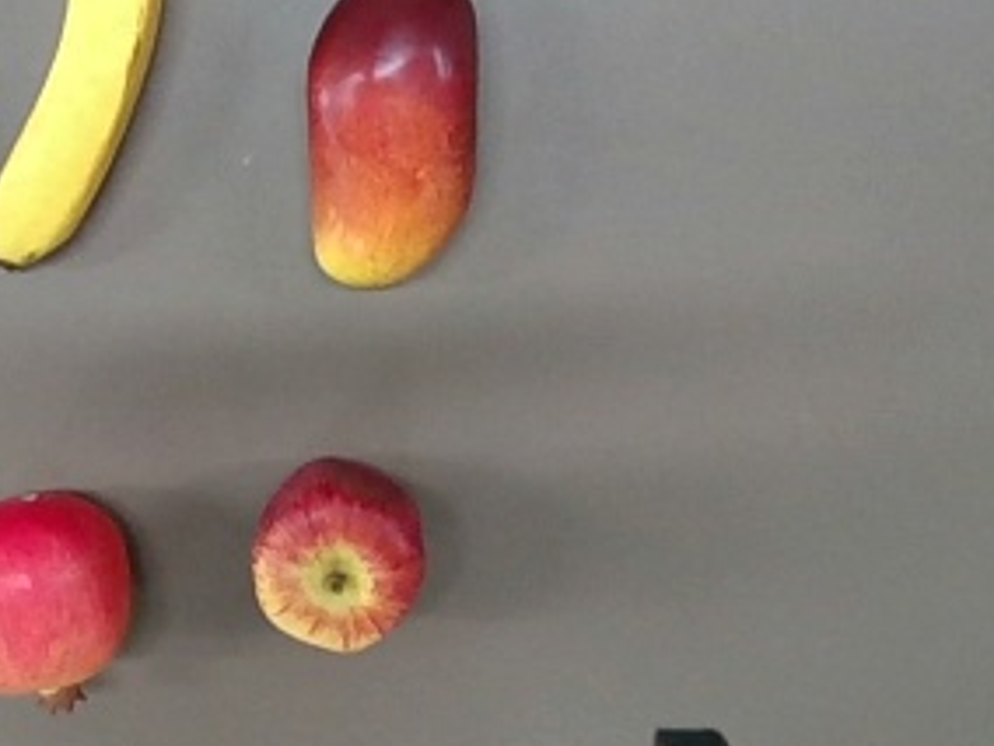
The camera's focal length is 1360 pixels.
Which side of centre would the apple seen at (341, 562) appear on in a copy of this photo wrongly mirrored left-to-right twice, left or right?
left
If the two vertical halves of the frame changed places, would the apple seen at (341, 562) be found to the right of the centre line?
yes
